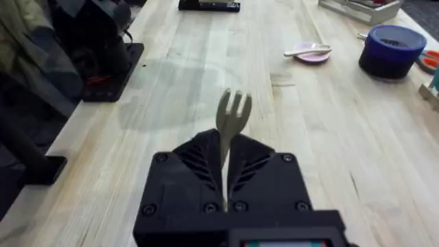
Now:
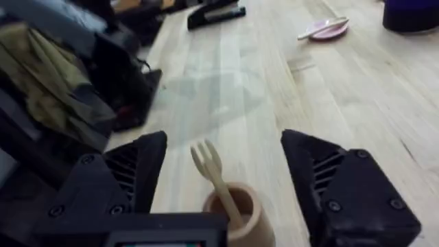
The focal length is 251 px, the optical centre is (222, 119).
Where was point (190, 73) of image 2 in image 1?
[174, 58]
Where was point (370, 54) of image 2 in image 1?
[342, 88]
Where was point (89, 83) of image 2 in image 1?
[51, 28]
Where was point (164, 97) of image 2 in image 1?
[141, 76]
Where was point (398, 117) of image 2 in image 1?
[353, 153]
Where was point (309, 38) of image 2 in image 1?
[294, 56]
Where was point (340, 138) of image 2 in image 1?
[303, 160]
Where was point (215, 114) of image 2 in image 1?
[193, 109]
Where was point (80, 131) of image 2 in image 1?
[29, 78]
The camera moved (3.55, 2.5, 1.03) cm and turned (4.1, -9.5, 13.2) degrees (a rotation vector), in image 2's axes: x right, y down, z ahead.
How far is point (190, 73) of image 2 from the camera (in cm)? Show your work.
Same point in image 1: (174, 58)
Lens distortion: small
Corrected for the turn = (174, 58) rotated by (-4.1, 9.5, -13.2) degrees = (206, 85)
Parallax in x = 206 - 190 = 16 px
Pixels from centre = 206 - 222 = -16 px
Depth = (focal length × move right - pixels from centre × move ahead) / parallax = (251 × 3.55 - (-16) × 1.03) / 16 = (891.05 - (-16.48)) / 16 = 907.53 / 16 = 56.7 cm
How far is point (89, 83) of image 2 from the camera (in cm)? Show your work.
Same point in image 1: (51, 28)
Lens distortion: small
Corrected for the turn = (51, 28) rotated by (-4.1, 9.5, -13.2) degrees = (96, 87)
Parallax in x = 96 - 89 = 7 px, too small to triangulate
Depth ≈ 143.0 cm
